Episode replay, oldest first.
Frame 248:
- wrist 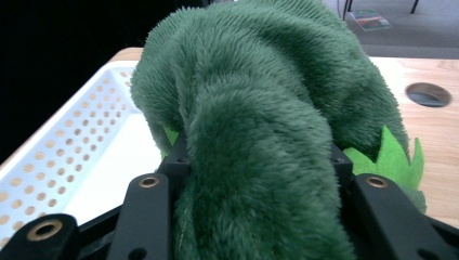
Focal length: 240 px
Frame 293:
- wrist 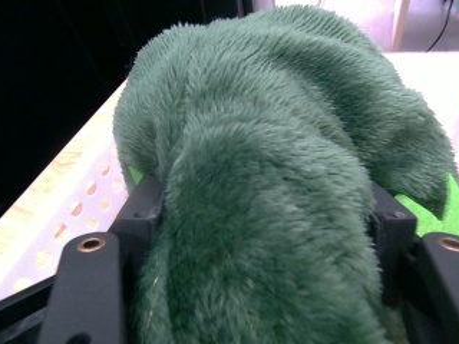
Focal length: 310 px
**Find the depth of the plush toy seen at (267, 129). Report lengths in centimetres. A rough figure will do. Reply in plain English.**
Looks like 7 centimeters.

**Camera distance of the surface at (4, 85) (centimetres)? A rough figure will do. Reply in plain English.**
Somewhere near 82 centimeters.

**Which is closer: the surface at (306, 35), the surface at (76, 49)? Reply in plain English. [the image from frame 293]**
The surface at (306, 35) is nearer.

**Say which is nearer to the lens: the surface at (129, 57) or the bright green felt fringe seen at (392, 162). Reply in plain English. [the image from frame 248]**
The nearer one is the bright green felt fringe seen at (392, 162).

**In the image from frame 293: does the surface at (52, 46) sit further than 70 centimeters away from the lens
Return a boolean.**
True

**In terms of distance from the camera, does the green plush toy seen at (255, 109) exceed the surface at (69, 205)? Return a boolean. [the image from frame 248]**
False

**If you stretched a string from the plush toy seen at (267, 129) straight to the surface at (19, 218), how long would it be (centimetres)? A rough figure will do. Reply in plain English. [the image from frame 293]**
That's roughly 28 centimeters.

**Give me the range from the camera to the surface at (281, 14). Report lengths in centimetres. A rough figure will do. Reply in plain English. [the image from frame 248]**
It's 8 centimeters away.

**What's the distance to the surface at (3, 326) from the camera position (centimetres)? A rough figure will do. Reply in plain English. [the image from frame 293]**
Roughly 6 centimeters.

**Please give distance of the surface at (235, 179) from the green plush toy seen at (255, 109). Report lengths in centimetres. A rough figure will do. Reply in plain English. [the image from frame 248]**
Roughly 2 centimeters.

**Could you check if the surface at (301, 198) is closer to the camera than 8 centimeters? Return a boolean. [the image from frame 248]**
True

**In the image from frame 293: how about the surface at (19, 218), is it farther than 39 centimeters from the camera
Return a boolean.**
False

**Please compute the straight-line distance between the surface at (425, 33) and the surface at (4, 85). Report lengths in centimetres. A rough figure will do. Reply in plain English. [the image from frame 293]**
I'd say 161 centimeters.

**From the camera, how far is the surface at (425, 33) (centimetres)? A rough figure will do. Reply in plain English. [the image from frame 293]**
It's 138 centimeters away.

